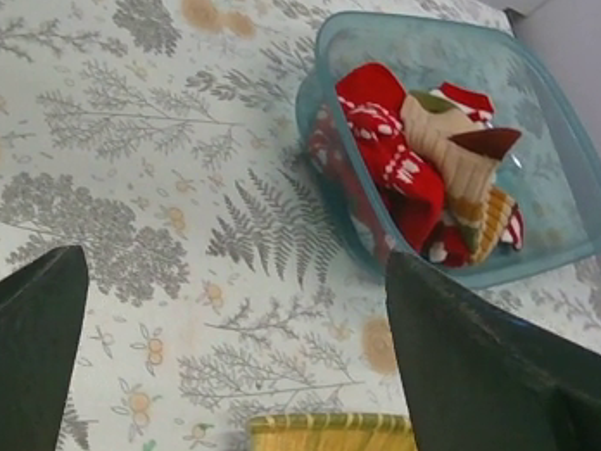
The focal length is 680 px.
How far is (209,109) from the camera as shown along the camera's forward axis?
1.741 feet

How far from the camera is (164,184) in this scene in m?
0.475

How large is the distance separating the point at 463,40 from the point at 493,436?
65.9 cm

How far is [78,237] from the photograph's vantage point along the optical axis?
0.418 metres

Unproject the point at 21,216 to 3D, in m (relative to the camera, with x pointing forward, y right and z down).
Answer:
(0.398, -0.169, -0.005)

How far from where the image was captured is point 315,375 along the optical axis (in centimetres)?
49.0

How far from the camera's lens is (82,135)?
447 mm

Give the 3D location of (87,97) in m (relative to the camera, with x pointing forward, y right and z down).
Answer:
(0.463, -0.151, -0.090)

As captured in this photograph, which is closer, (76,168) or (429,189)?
(76,168)

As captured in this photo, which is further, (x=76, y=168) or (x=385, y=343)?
(x=385, y=343)

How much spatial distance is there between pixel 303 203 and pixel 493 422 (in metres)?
0.464

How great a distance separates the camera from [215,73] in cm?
54.9

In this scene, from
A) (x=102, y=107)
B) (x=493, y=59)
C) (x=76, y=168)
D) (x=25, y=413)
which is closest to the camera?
(x=25, y=413)

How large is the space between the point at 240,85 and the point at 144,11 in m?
0.099

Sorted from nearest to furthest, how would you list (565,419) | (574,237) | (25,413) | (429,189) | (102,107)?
1. (565,419)
2. (25,413)
3. (102,107)
4. (429,189)
5. (574,237)

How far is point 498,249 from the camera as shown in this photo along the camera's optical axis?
26.66 inches

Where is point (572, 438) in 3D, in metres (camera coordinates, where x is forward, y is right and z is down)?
(0.069, 0.026, 0.020)

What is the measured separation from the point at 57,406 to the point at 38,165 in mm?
321

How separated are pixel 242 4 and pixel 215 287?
0.283 m

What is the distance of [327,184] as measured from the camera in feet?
1.788

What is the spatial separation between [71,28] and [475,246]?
362 millimetres

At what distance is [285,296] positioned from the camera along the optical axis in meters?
0.503

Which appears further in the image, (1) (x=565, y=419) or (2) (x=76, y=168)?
(2) (x=76, y=168)
